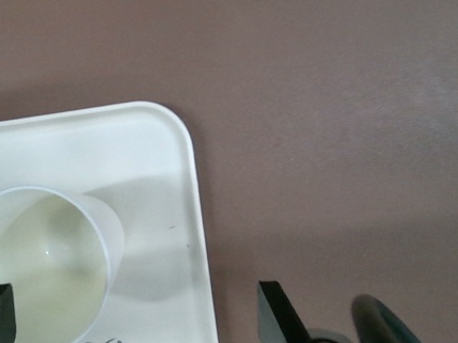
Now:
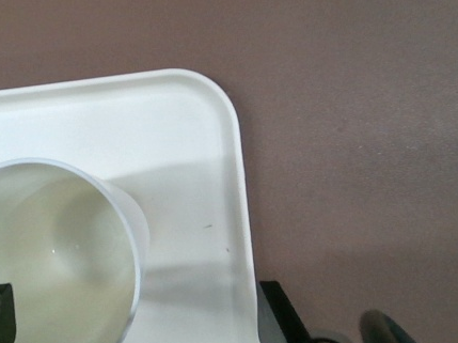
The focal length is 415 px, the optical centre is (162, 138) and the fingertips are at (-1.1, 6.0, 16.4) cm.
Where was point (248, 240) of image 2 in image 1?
[202, 237]
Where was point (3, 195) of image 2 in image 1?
[4, 212]
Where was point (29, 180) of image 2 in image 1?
[23, 198]
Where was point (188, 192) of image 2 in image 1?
[154, 200]
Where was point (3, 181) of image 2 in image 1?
[4, 201]
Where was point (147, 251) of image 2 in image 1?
[123, 248]
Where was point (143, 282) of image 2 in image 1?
[120, 273]
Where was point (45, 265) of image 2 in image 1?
[41, 263]
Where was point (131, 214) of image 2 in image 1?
[108, 219]
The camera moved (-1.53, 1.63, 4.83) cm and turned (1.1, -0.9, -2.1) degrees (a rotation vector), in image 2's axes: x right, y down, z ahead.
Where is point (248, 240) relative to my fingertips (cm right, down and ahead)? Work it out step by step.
Same point in image 1: (202, 237)
Lens distortion: small
Corrected for the turn = (202, 237) rotated by (-1.1, 0.9, 2.1) degrees = (205, 247)
Disparity in x = 205 - 248 = -43 px
Pixels from centre = 205 - 162 = 43 px
Depth = (focal length × move right - pixels from centre × move ahead) / disparity = (415 × (-1.53) - 43 × 4.83) / (-43) = (-634.95 - 207.69) / (-43) = -842.64 / (-43) = 19.6 cm
Right of the camera = (x - centre x) × depth / focal length = (248 - 162) × 19.6 / 415 = 4.1 cm
Down from the camera = (y - centre y) × depth / focal length = (240 - 138) × 19.6 / 415 = 4.8 cm
From the fingertips = (right, down, depth) - fingertips = (4.1, 4.8, 19.6) - (-1.1, 6.0, 16.4) = (5.2, -1.2, 3.2) cm
Would closing now pinch that exact spot? no
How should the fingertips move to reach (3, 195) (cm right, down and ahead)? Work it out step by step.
Same point in image 1: (4, 212)
Lens distortion: small, but there's too little parallax to triangulate reliably
Depth ≈ 17.2 cm
Right of the camera = (x - centre x) × depth / focal length = (3 - 162) × 17.2 / 415 = -6.6 cm
Down from the camera = (y - centre y) × depth / focal length = (195 - 138) × 17.2 / 415 = 2.4 cm
From the fingertips = (right, down, depth) - fingertips = (-6.6, 2.4, 17.2) - (-1.1, 6.0, 16.4) = (-5.5, -3.6, 0.8) cm
Would closing now pinch that exact spot? no
